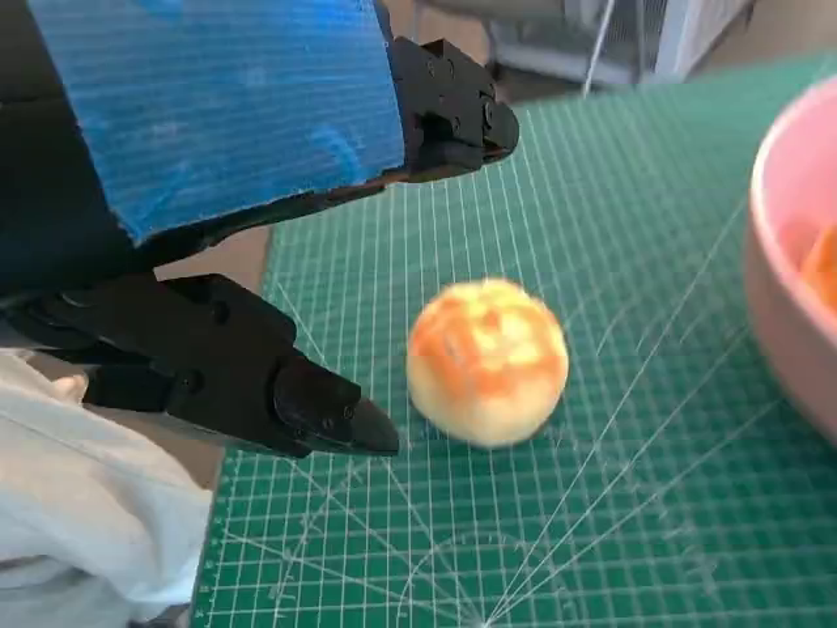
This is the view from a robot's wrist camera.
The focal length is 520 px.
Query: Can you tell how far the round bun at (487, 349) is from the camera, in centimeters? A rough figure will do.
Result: 22 cm
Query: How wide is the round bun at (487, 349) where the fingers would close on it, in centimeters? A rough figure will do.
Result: 7 cm
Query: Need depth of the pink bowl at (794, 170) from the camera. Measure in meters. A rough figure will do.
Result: 0.22 m
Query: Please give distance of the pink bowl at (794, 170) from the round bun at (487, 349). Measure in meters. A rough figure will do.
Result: 0.15 m
